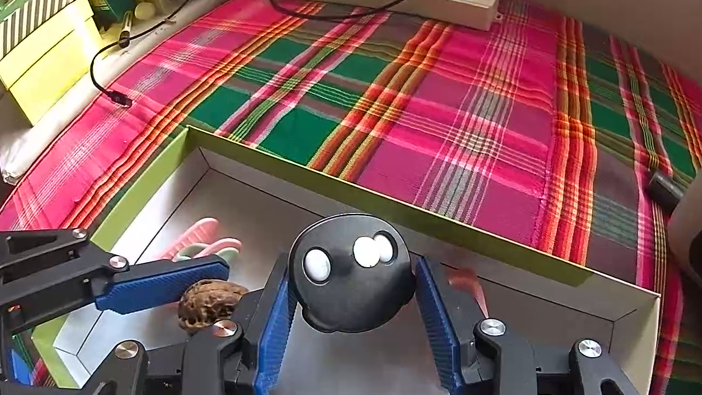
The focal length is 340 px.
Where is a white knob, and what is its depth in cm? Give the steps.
Position in the image: (318, 267)
Endpoints: (317, 248), (317, 282)
Size in pixels = 282 - 248 = 34 px
Real size ≈ 1.1 cm
Distance from the camera = focal length × real size / size in pixels = 340 × 1.1 / 34 = 11.0 cm
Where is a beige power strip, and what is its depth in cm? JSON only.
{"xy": [458, 0], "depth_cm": 26.7}
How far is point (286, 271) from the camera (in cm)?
10.8
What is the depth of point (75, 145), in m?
0.229
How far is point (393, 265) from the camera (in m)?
0.115
